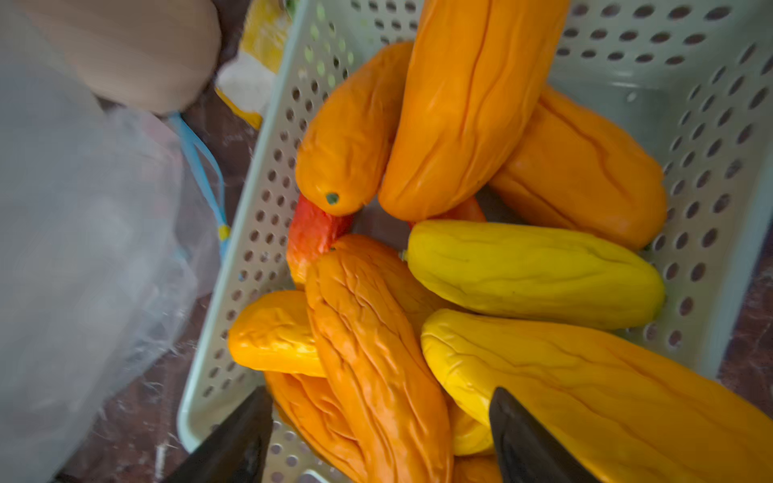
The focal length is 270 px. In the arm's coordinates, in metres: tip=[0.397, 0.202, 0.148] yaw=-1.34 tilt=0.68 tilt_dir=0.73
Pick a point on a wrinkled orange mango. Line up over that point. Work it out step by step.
Wrinkled orange mango: at (376, 355)
Spot straight below the gripper: (413, 359)
Error right in the picture ~ -0.016 m
Error up in the picture ~ 0.003 m
Picture right, in the arm's axes = (cos(yaw), sin(yaw)) = (cos(-1.34), sin(-1.34)) = (0.229, -0.973)
Picture up, in the arm's axes = (-sin(yaw), cos(yaw)) = (0.973, 0.229)
Move = error right * picture right + error up * picture up = -0.016 * (0.229, -0.973) + 0.003 * (0.973, 0.229) = (-0.001, 0.016) m
Goal = tip + move = (0.397, 0.202) + (-0.001, 0.016) = (0.396, 0.218) m
Length of the move = sqrt((-0.001)**2 + 0.016**2) = 0.016 m
Lined up before the move (within 0.02 m)? 0.016 < 0.02, so yes
